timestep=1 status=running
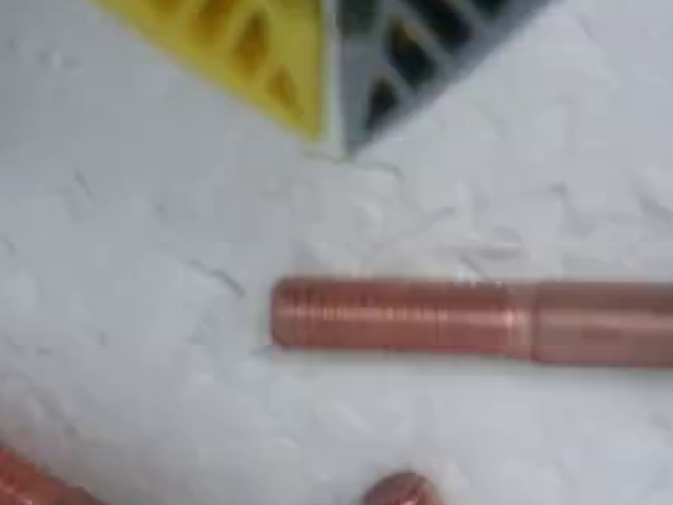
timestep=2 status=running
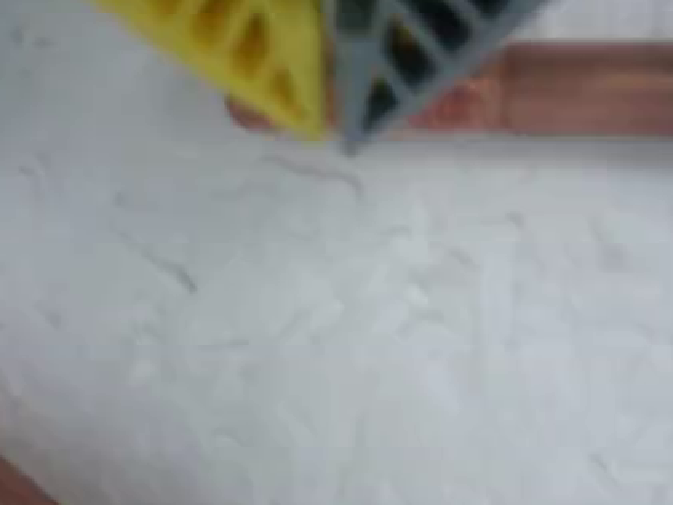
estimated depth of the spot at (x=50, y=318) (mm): 149
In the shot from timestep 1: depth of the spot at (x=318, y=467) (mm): 147
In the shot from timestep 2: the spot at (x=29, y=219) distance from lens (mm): 150
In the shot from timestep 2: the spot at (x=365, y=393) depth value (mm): 145
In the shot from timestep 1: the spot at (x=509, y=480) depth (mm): 146
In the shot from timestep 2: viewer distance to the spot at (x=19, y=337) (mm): 149
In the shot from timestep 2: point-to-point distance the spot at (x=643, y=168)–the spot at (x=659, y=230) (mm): 12
